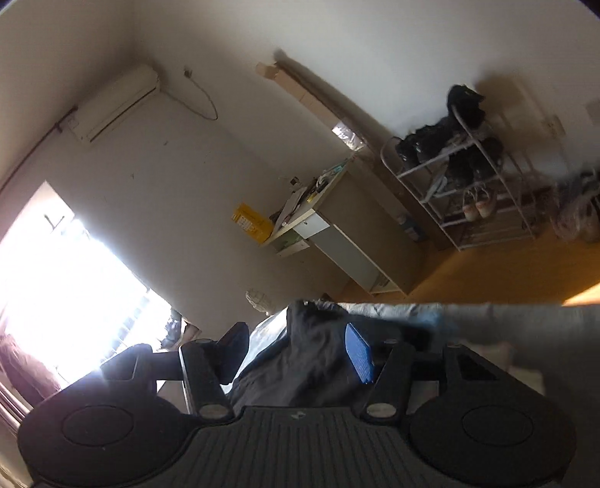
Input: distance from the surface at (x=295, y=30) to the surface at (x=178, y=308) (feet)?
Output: Around 5.4 feet
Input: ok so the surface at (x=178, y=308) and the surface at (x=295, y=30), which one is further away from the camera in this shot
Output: The surface at (x=178, y=308)
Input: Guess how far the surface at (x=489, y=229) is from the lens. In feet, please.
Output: Around 3.4 feet
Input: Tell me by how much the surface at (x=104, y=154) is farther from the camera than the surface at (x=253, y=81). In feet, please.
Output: Around 0.7 feet
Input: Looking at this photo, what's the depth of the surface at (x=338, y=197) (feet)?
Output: Around 4.1 feet
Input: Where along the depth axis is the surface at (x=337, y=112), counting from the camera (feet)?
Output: Around 4.0 feet
